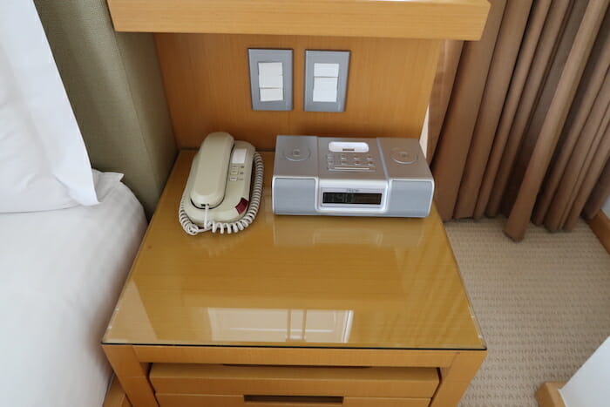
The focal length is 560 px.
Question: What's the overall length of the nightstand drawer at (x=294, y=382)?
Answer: ~16.7 inches

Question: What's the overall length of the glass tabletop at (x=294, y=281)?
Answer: ~19.3 inches

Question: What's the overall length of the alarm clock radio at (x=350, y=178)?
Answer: ~10.2 inches

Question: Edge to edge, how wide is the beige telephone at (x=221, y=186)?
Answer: ~4.8 inches

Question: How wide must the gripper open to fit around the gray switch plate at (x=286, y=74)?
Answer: ~2.8 inches

